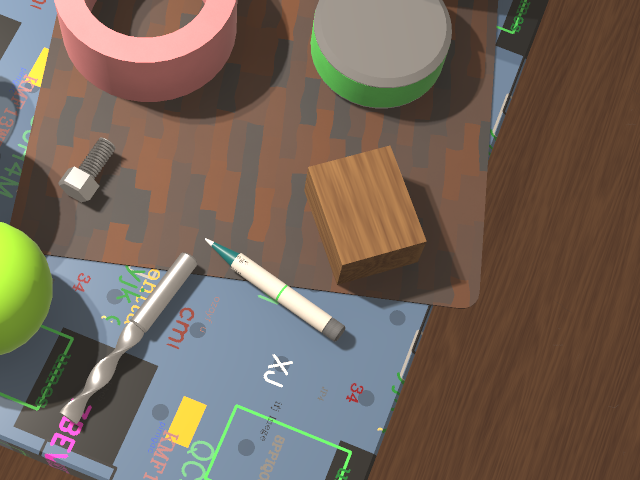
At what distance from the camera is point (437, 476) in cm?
129.0

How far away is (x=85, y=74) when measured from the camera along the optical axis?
29.07 inches

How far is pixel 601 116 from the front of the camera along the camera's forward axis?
4.813ft

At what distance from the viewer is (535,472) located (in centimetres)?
130.0

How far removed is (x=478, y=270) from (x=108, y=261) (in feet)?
0.71

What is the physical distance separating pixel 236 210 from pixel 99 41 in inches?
4.97

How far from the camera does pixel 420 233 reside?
68.7cm

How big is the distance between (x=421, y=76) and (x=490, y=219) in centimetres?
69.6

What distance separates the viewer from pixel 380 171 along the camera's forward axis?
0.70m

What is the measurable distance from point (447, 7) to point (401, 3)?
0.178 ft

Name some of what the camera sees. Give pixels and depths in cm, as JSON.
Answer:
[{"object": "pen", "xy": [280, 292], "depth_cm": 69.2}, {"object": "block", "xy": [364, 214], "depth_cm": 68.9}]

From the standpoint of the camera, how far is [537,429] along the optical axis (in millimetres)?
1317

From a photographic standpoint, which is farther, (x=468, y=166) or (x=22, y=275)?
(x=468, y=166)

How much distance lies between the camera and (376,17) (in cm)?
73.6

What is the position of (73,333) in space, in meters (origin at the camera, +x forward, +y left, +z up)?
(0.686, 0.140, -0.053)

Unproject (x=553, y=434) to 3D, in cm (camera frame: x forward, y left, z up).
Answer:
(131.7, -25.4, -21.2)

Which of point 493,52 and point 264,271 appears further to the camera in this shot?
point 493,52

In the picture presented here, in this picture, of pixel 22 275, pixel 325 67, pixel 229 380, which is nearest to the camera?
pixel 22 275
